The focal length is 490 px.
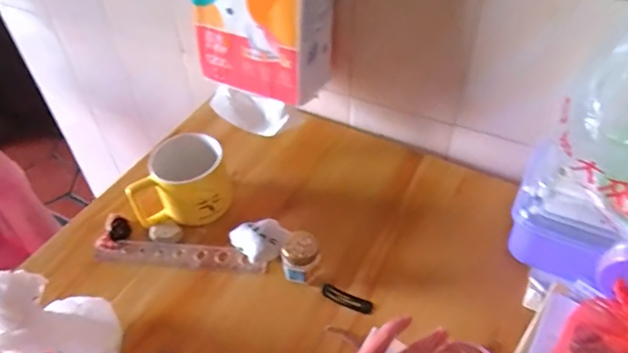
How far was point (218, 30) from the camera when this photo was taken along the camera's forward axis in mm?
599

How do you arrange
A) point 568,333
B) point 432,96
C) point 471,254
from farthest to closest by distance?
point 432,96 → point 471,254 → point 568,333

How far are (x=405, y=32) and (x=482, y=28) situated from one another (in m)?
0.095

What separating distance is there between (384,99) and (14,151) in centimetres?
198.1

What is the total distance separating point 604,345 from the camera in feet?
1.380

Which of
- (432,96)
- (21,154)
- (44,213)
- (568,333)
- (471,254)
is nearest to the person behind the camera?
(568,333)

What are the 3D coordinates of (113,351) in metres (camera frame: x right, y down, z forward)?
(-0.198, 0.173, 0.484)

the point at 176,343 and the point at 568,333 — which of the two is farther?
the point at 176,343

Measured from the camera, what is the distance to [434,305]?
53.9 cm

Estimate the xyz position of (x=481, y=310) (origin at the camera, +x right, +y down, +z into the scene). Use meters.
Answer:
(0.180, 0.144, 0.530)

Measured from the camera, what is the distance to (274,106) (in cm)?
67.5

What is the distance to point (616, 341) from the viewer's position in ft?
1.382

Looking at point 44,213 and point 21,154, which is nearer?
point 44,213

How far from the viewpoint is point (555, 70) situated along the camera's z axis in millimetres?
541

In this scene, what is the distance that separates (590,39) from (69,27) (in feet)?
3.280

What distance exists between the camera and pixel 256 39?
58.3 cm

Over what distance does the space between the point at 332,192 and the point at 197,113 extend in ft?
0.824

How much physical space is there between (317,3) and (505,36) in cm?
21.3

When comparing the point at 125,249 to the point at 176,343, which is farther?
the point at 125,249

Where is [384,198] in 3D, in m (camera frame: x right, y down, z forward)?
(0.092, 0.028, 0.641)

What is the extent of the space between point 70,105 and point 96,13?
1.085 feet

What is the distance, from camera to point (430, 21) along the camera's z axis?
589 millimetres

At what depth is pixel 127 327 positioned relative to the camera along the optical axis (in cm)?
52.6
